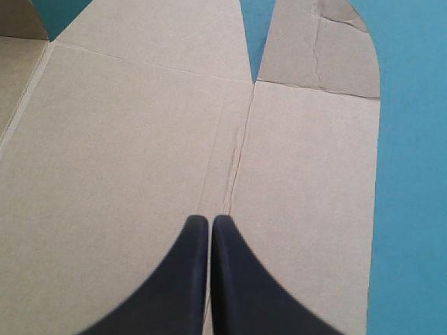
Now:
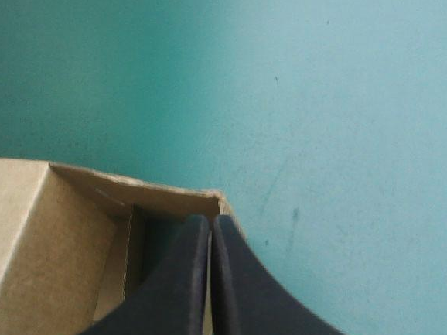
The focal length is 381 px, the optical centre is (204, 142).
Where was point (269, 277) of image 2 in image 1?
on the gripper
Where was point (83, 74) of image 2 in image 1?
out of view
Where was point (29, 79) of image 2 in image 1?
out of view
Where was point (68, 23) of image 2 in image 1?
out of view
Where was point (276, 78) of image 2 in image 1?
out of view
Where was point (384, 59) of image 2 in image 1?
out of view
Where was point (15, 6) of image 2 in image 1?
out of view
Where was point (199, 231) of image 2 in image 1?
on the gripper
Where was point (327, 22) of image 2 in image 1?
out of view
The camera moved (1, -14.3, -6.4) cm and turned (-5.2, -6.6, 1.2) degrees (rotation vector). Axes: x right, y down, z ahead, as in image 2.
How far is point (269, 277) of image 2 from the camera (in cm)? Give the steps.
In image 1: it moves with the camera, so can't triangulate
Depth by eye: about 8.4 cm
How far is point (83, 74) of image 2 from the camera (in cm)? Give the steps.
In image 1: out of view, so can't triangulate
Depth by eye: about 46.6 cm
